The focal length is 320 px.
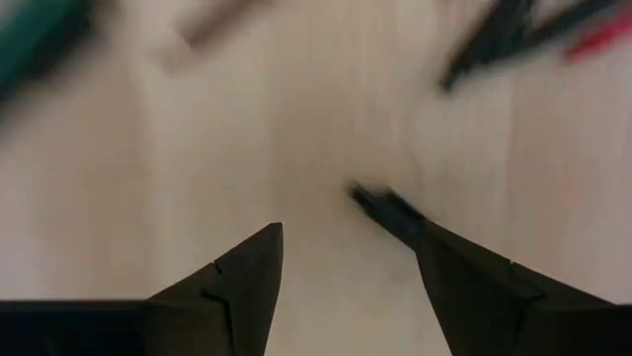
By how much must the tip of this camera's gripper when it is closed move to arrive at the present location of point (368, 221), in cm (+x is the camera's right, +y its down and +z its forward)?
(1.0, -0.2, 2.0)

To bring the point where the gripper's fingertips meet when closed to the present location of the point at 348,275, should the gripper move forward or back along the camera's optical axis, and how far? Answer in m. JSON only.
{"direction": "forward", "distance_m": 0.023}

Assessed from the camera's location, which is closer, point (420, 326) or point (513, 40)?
point (513, 40)

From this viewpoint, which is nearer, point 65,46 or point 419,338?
point 65,46

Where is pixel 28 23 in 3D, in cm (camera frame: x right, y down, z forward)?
(-10.1, -5.5, 11.0)

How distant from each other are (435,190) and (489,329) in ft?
0.219

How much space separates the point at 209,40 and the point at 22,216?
0.101 m

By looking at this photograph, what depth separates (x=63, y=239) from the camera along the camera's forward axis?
0.414ft

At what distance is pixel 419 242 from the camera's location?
102 millimetres

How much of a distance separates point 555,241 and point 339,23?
0.409 feet

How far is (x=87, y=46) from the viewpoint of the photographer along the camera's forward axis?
4.49 inches

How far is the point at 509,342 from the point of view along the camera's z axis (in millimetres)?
62

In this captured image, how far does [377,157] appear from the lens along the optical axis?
12.4cm

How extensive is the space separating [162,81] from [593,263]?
0.190 meters

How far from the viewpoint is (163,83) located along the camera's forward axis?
0.384 ft

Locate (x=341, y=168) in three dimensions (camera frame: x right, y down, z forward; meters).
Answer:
(0.009, -0.004, 0.125)

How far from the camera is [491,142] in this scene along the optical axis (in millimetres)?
125

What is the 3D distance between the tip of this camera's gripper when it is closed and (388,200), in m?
0.027

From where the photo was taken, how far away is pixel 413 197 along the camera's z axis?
128 millimetres

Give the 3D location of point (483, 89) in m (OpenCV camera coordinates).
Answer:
(0.063, -0.034, 0.121)

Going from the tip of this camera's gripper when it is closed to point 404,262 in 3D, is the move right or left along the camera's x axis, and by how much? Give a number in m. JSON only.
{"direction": "right", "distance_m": 0.025}

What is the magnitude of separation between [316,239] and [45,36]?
12.2 centimetres

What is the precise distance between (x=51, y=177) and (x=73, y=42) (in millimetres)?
51

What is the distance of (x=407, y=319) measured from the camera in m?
0.137
